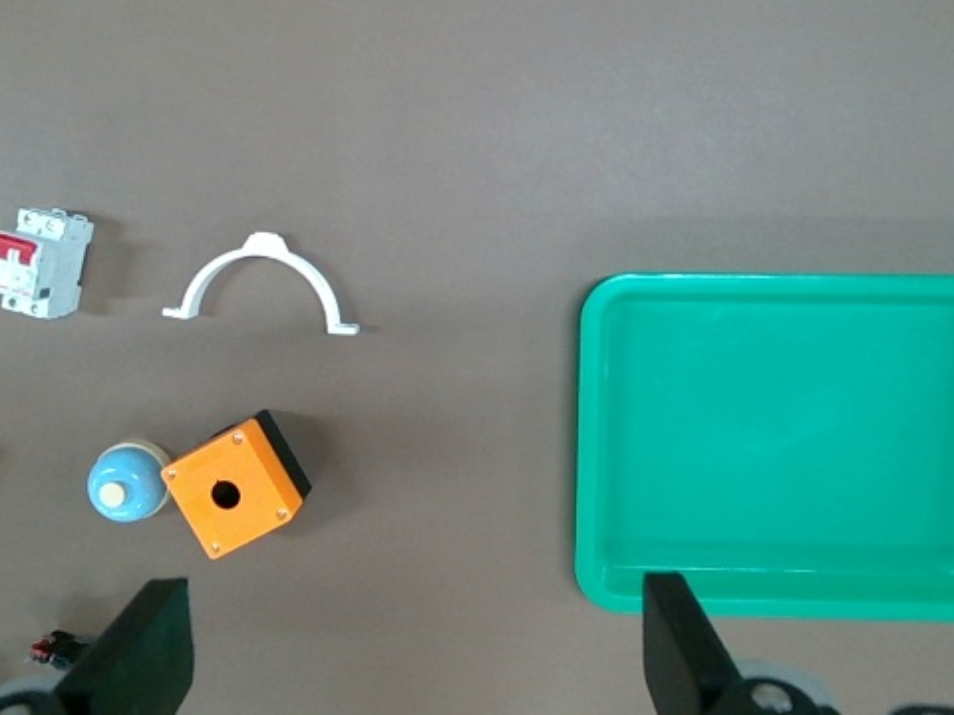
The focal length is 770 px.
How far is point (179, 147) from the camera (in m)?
0.597
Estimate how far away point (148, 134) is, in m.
0.598
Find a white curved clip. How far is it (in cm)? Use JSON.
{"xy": [261, 245], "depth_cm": 58.7}
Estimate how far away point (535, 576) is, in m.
0.622
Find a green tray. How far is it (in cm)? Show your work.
Pixel: (805, 443)
Edge pixels: (803, 615), (810, 277)
Apparent span = √((810 - 803)² + (615 - 277)²) = 338 px
Physical span ≈ 26.2 cm
Depth = focal length × physical span / apparent span = 770 × 26.2 / 338 = 59.7 cm
